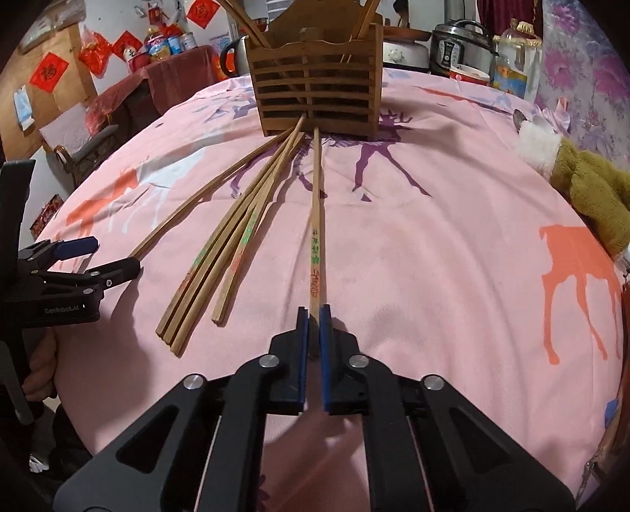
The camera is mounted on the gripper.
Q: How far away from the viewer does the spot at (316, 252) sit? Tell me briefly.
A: Approximately 15.2 cm.
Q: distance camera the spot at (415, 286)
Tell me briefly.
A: Approximately 12.9 cm.
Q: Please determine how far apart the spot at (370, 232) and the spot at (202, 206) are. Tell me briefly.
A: 14.7 cm or so.
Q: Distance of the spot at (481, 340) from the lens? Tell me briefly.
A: It's about 10.1 cm away.
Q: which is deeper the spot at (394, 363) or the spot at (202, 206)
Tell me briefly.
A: Probably the spot at (202, 206).
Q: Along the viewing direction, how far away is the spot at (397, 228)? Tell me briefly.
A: That's 15.8 cm.
